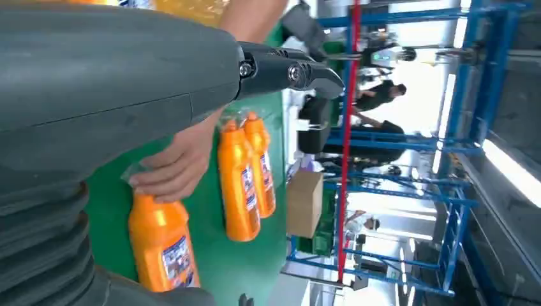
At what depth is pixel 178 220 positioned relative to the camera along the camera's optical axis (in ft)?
1.234

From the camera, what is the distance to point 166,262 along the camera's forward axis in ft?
1.201

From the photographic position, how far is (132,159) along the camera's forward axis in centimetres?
37.0

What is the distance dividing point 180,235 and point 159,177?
0.095m

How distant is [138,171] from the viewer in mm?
345

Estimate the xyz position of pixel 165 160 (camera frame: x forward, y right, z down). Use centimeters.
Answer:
(34.5, -13.7, 0.7)

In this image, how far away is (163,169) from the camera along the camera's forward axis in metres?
0.344

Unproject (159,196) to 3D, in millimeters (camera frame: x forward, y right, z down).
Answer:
(355, -150, 55)

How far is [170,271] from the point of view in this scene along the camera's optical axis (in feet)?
1.223

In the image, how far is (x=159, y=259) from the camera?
35.9 cm

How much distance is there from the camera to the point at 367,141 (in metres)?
2.204

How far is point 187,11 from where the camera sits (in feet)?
1.455

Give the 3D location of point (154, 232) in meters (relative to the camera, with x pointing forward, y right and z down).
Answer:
(0.350, -0.154, 0.100)
